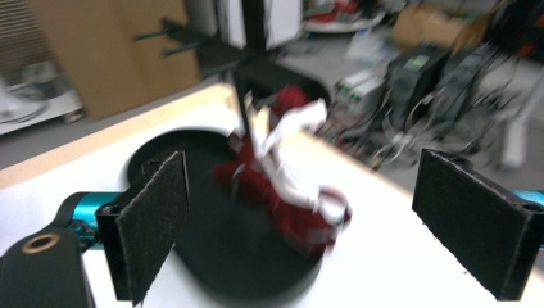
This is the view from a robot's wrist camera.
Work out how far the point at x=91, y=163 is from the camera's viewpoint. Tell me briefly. Around 0.43 meters.
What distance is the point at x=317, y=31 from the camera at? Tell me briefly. 2.81 meters.
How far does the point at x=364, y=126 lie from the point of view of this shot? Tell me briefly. Estimated at 1.58 meters.
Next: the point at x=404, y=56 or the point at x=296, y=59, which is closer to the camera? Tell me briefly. The closer one is the point at x=404, y=56.
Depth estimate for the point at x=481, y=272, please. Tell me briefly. It's about 0.07 meters away.
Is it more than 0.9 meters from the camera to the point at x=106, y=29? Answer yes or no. Yes
